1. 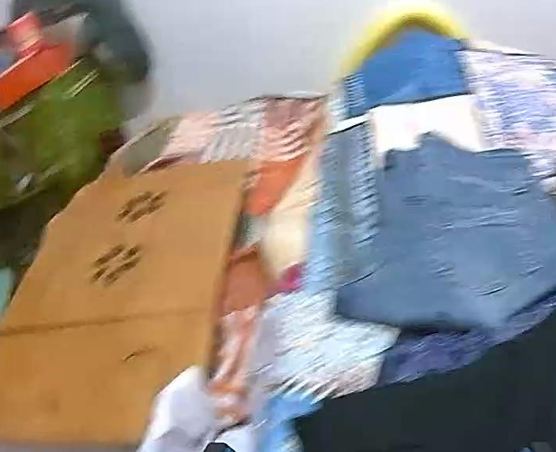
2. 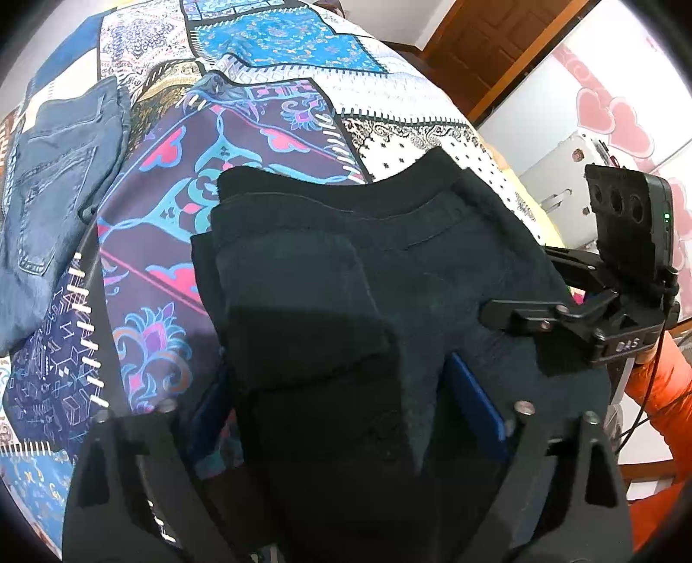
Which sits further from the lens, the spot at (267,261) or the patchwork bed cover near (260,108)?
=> patchwork bed cover near (260,108)
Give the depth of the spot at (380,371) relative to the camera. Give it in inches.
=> 4.1
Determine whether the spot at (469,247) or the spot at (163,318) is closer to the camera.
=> spot at (163,318)
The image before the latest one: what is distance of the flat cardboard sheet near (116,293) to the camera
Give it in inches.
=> 23.3
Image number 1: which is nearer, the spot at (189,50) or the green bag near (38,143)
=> green bag near (38,143)
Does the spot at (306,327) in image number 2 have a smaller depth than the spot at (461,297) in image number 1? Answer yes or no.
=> Yes.
